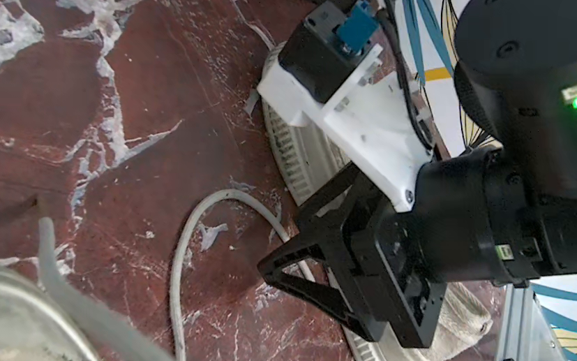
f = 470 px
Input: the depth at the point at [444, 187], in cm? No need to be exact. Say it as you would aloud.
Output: Twenty-two centimetres.
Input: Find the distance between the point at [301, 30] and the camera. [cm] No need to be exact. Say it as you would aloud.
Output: Twenty-one centimetres.
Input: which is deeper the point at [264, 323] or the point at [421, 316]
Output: The point at [264, 323].
